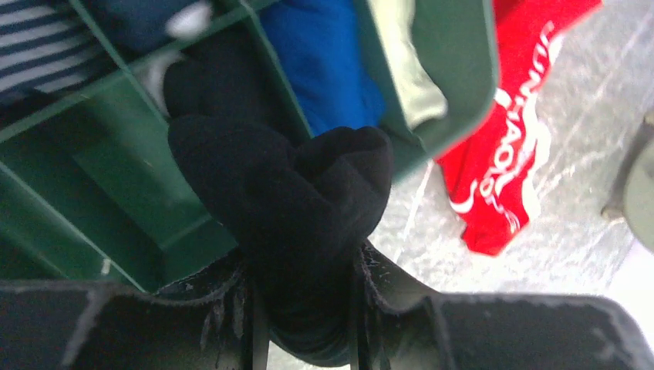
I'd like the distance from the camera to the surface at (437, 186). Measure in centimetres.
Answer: 34.1 centimetres
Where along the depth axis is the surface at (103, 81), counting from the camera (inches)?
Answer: 5.3 inches
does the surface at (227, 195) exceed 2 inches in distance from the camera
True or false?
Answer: true
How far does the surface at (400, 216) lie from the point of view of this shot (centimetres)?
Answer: 33.3 centimetres
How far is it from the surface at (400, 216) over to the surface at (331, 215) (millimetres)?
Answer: 252 millimetres
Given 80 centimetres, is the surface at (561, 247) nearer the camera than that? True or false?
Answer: true
